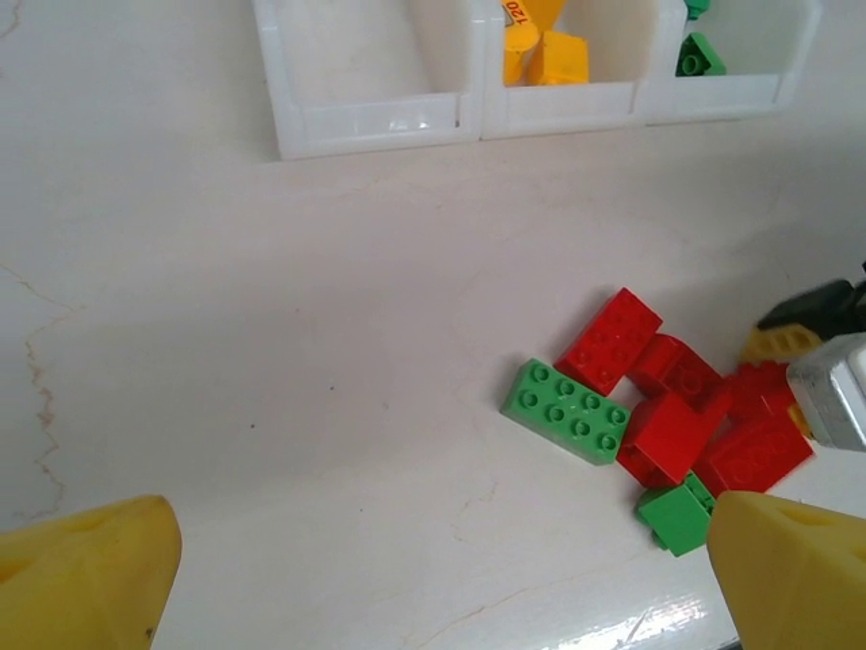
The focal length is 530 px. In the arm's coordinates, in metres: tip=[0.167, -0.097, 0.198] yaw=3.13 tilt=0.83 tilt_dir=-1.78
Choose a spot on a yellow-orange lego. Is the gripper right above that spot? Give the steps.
Yellow-orange lego: at (560, 57)
Spot straight below the gripper: (365, 523)
Error right in the picture ≈ 0.116 m
Error up in the picture ≈ 0.287 m
Picture right, in the arm's axes = (cos(yaw), sin(yaw)) = (cos(3.13), sin(3.13)) = (-1.000, 0.012)
Picture up, in the arm's axes = (-sin(yaw), cos(yaw)) = (-0.012, -1.000)
Move = error right × picture right + error up × picture up = 0.116 × (-1.000, 0.012) + 0.287 × (-0.012, -1.000) = (-0.119, -0.286) m
Target = tip + move = (0.167, -0.097) + (-0.119, -0.286) = (0.048, -0.383) m
Length of the move = √((-0.119)² + (-0.286)²) = 0.310 m
Lined up (within 0.02 m)? 0.310 ≥ 0.02, so no
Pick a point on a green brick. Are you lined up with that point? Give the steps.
Green brick: at (551, 405)
Spot straight below the gripper: (365, 523)
Error right in the picture ≈ 0.095 m
Error up in the picture ≈ 0.058 m
Picture right, in the arm's axes = (cos(yaw), sin(yaw)) = (cos(3.13), sin(3.13)) = (-1.000, 0.012)
Picture up, in the arm's axes = (-sin(yaw), cos(yaw)) = (-0.012, -1.000)
Move = error right × picture right + error up × picture up = 0.095 × (-1.000, 0.012) + 0.058 × (-0.012, -1.000) = (-0.096, -0.057) m
Target = tip + move = (0.167, -0.097) + (-0.096, -0.057) = (0.071, -0.154) m
Length of the move = √((-0.096)² + (-0.057)²) = 0.112 m
Lined up (within 0.02 m)? 0.112 ≥ 0.02, so no
